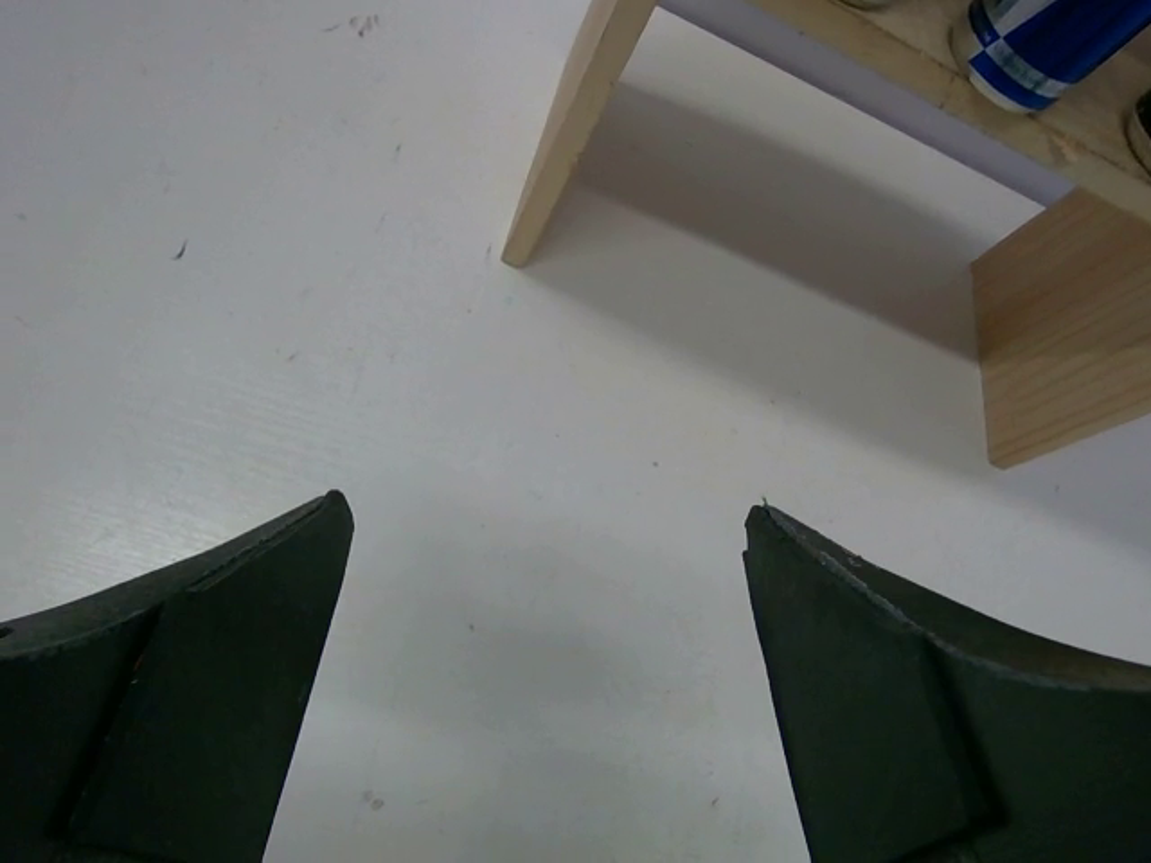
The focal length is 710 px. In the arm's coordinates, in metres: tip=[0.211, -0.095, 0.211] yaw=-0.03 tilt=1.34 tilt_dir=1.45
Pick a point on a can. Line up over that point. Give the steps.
Can: at (1020, 53)
Spot straight below the gripper: (393, 649)
Gap right in the picture: about 0.169 m
Gap up in the picture: about 0.195 m
Picture right, in the arm's axes = (cos(yaw), sin(yaw)) = (cos(-0.03), sin(-0.03)) = (1.000, -0.030)
Picture up, in the arm's axes = (-sin(yaw), cos(yaw)) = (0.030, 1.000)
Move = gap right * picture right + gap up * picture up = 0.169 * (1.000, -0.030) + 0.195 * (0.030, 1.000) = (0.175, 0.190) m
Goal = tip + move = (0.211, -0.095) + (0.175, 0.190) = (0.386, 0.095) m
Length of the move = sqrt(0.175^2 + 0.190^2) = 0.258 m
Lined up to begin with (within 0.02 m)? 0.258 >= 0.02, so no
